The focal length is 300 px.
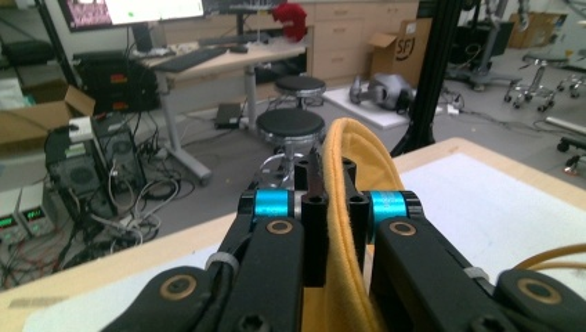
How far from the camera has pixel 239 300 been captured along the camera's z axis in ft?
0.17

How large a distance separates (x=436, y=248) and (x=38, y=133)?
2.61 m

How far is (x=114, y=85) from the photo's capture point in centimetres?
247.0

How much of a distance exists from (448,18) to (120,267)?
145.5cm

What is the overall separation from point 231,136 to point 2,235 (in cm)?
135.9

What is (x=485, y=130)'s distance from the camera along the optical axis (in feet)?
7.69

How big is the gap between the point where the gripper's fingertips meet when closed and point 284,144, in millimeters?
1193

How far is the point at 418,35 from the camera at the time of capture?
9.758ft

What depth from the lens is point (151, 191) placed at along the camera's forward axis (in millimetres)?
1643

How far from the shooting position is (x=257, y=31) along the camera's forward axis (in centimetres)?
194.3

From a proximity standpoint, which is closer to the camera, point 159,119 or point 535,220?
point 535,220

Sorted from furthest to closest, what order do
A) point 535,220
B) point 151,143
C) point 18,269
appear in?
point 151,143, point 18,269, point 535,220

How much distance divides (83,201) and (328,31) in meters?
2.55

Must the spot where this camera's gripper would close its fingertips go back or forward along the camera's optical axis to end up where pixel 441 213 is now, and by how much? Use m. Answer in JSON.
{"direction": "forward", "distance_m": 0.387}

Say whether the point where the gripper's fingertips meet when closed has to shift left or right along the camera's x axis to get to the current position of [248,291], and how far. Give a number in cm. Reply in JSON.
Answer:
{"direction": "left", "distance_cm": 1.8}

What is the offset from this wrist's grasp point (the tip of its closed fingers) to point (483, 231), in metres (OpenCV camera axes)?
(0.285, 0.095, 0.349)

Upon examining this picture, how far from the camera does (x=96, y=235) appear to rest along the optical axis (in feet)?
4.43

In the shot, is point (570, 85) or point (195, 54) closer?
point (195, 54)

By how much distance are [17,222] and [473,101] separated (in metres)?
3.48

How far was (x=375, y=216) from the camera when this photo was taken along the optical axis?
0.09 meters

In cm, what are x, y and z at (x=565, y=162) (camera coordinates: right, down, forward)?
(177.3, -2.2, 193.5)

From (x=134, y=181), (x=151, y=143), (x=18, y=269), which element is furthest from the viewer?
(x=151, y=143)

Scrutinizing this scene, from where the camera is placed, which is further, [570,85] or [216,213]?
[570,85]

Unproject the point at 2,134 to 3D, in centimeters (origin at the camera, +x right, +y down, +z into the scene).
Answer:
(-188.0, -20.0, 192.5)

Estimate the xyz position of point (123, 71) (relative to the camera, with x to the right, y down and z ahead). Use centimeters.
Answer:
(-139.4, -77.8, 245.0)

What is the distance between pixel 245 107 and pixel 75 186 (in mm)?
1552

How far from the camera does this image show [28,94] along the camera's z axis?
2.13m
